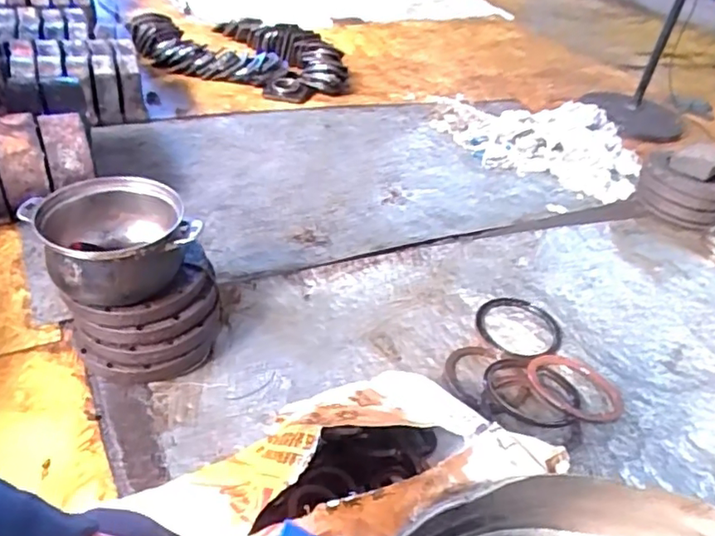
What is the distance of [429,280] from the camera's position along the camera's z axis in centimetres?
125.3

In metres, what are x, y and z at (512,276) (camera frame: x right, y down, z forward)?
(0.335, 0.018, 1.284)

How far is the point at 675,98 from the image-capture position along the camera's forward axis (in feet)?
6.249

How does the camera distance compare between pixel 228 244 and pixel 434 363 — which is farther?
pixel 228 244

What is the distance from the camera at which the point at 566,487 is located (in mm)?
519

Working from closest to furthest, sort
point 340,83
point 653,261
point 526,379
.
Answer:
point 526,379, point 653,261, point 340,83

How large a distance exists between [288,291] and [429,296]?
29.4 cm

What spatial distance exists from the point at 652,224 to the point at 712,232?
0.436ft

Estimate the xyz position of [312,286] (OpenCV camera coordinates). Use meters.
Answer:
(-0.093, 0.037, 1.202)

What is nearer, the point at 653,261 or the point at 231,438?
the point at 231,438

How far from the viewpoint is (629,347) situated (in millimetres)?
1187

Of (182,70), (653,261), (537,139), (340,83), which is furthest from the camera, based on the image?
(182,70)

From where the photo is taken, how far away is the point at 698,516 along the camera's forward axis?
52.6 cm

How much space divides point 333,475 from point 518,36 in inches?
66.81

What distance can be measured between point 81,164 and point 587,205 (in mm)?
1229

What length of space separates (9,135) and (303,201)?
2.281ft

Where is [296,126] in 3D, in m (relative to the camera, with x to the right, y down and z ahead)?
(-0.200, -0.465, 1.923)

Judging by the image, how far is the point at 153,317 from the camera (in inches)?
36.80

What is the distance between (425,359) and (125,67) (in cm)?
157.2

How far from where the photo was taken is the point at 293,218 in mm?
1461

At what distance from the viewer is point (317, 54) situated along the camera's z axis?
2.295m

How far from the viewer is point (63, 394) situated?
0.993 meters

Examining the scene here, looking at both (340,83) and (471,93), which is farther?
(340,83)
